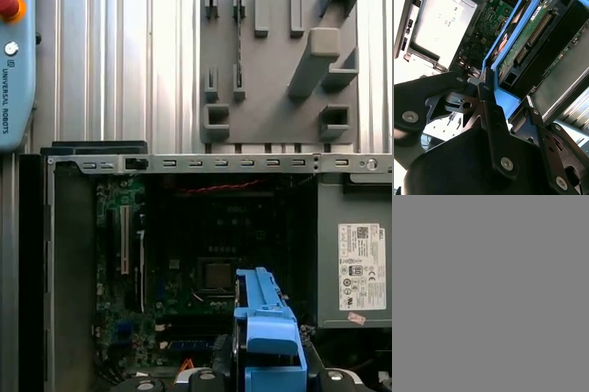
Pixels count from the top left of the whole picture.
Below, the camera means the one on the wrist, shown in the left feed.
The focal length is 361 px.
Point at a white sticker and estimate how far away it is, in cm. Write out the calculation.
Location: (360, 258)
Opposite edges: (362, 224), (362, 310)
Size in pixels = 310 − 224 = 86 px
Real size ≈ 7.7 cm
Distance = focal length × real size ÷ size in pixels = 361 × 7.7 ÷ 86 = 32.3 cm
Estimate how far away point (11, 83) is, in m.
0.435
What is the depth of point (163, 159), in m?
0.306
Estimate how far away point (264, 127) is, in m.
0.474
